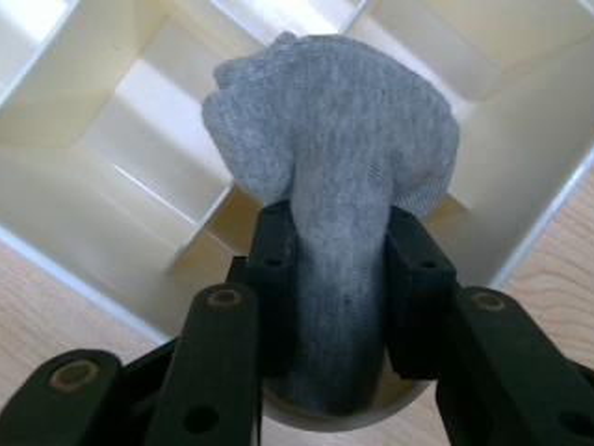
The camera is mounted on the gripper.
Q: Could you tell me how far apart the spot at pixel [535, 129] and the spot at pixel [71, 54] really are?
A: About 12.9 centimeters
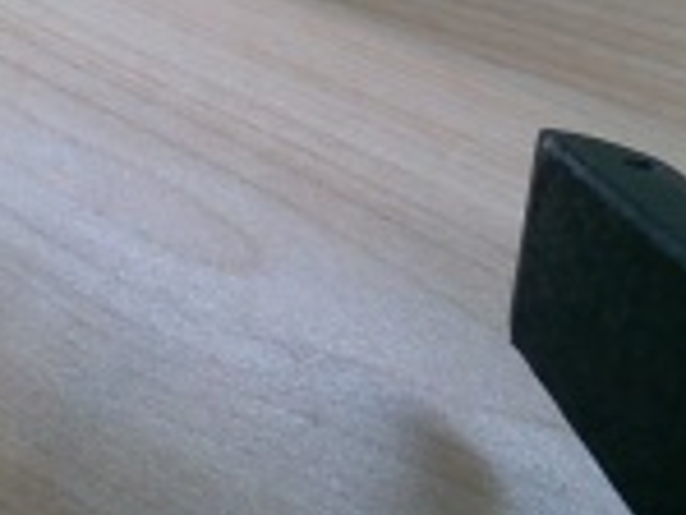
Q: Could you tell me how far apart the spot at pixel [467, 25] and the spot at pixel [623, 232] really are?
A: About 7.5 centimeters
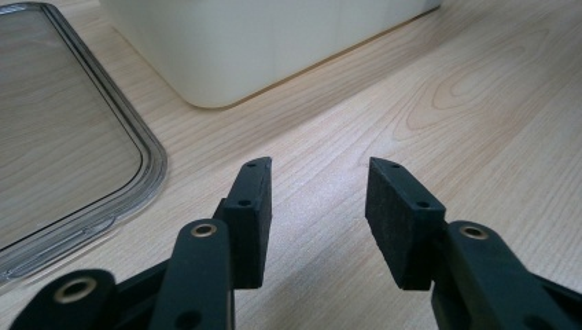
Q: Could you tell me how far apart the spot at pixel [533, 285] and the spot at pixel [28, 268] really are?
A: About 16.9 centimeters
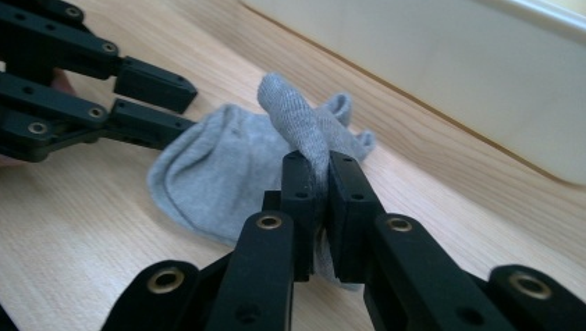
Q: Could you tell me how far apart the spot at pixel [522, 225] and the spot at pixel [123, 38] really are?
A: About 27.9 centimeters
